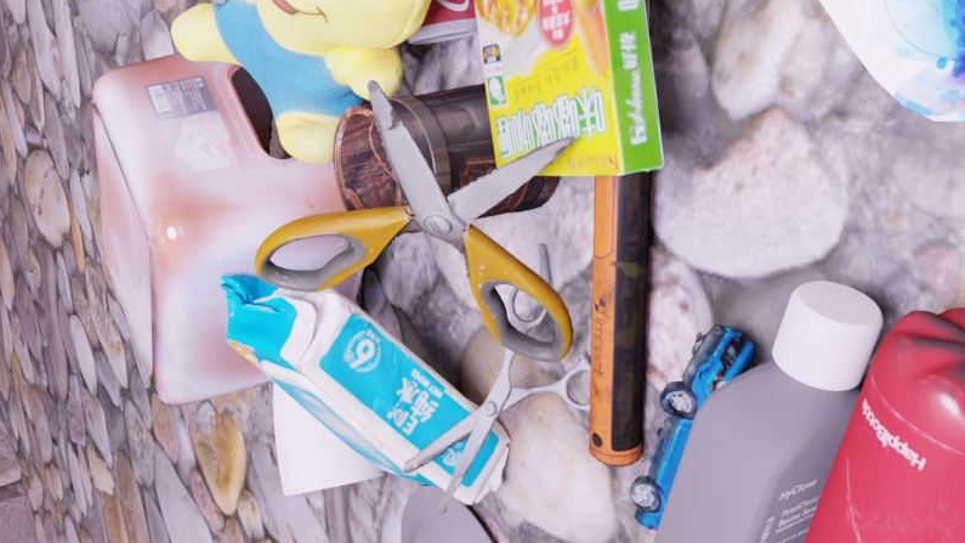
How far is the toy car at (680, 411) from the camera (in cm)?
54.5
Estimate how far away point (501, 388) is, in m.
0.662
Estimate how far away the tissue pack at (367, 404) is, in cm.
73.0
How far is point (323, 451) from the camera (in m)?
0.868
